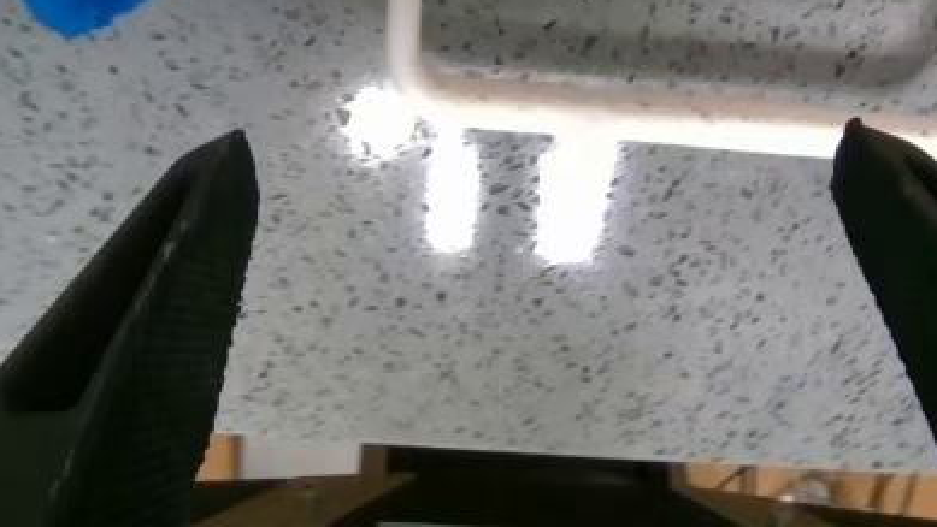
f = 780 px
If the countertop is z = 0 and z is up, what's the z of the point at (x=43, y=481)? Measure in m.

approx. 0.153 m

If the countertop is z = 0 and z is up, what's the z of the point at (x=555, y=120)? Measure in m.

approx. 0.033 m

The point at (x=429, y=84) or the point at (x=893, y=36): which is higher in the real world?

the point at (x=429, y=84)

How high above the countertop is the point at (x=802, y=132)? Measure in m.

approx. 0.033 m

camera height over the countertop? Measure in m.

approx. 0.204 m

